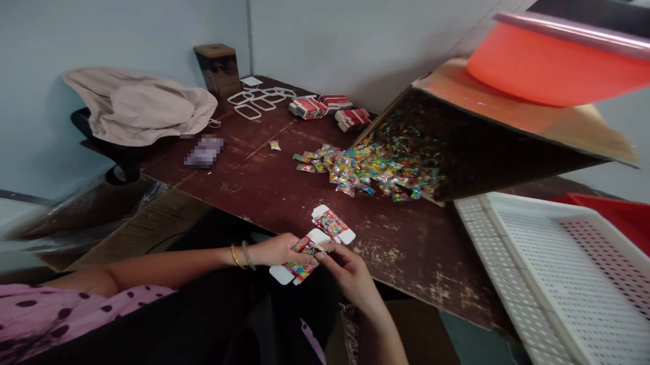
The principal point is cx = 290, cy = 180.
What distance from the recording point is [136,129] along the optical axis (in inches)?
18.57

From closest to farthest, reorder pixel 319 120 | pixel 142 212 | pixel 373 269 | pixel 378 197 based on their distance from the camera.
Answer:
pixel 373 269 → pixel 378 197 → pixel 142 212 → pixel 319 120

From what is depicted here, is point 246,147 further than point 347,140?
No

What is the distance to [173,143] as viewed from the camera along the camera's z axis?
20.68 inches

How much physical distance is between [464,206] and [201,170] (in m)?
0.857

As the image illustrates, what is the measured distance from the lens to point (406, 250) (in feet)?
1.410

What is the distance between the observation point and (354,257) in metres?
0.269

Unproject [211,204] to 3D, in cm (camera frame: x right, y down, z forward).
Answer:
(-21.1, 8.7, 42.3)

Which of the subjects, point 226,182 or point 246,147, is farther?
point 246,147

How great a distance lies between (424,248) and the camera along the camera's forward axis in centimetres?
44.5

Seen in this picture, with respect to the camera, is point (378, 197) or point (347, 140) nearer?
point (378, 197)

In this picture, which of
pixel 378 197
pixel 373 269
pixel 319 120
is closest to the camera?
pixel 373 269

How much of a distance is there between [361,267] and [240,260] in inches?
7.87

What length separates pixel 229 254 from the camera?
26.9 cm

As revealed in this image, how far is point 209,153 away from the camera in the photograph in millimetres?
520

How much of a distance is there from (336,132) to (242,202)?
1.804 ft

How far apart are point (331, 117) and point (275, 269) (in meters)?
0.791

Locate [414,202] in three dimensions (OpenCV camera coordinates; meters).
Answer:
(0.419, 0.101, 0.531)

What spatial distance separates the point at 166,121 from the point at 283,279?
610 mm

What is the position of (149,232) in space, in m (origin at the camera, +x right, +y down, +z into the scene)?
(-0.563, 0.279, 0.631)

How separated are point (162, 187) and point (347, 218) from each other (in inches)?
28.07

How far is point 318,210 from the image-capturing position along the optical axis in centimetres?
45.4

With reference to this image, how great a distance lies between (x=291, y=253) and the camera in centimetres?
28.0
